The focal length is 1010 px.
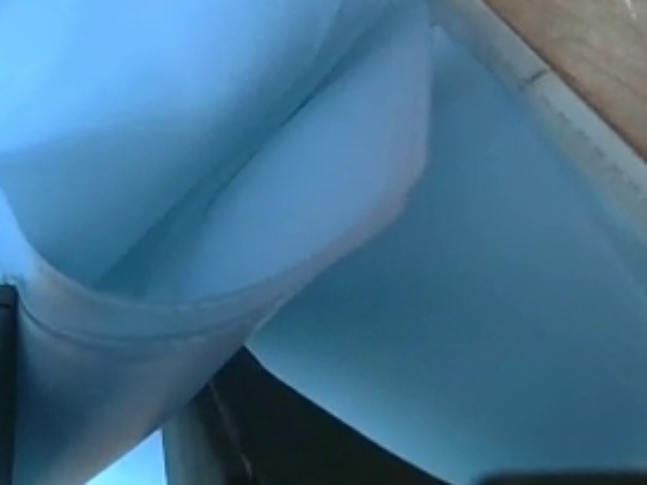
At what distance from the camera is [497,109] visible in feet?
0.44

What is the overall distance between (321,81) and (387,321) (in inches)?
1.36

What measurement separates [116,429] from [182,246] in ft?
0.09

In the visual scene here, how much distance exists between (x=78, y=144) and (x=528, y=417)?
0.07 meters

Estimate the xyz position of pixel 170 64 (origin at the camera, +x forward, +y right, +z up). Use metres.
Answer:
(0.129, -0.020, 0.023)

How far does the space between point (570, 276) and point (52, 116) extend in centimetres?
7.1

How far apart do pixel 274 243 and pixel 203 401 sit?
3.2 cm

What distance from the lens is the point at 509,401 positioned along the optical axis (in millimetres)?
146

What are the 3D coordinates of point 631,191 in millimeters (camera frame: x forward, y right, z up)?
(141, 38, 7)

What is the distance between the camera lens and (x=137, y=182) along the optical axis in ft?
0.44

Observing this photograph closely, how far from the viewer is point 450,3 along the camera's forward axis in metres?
0.13

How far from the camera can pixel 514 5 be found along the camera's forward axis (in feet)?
0.44

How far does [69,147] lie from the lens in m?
0.13

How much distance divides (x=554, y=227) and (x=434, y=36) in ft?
0.10

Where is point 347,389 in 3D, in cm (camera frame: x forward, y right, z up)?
(14.7, 0.3, -2.0)

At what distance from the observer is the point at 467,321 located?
143 mm

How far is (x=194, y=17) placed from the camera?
0.13m

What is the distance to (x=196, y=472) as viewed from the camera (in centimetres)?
11.2
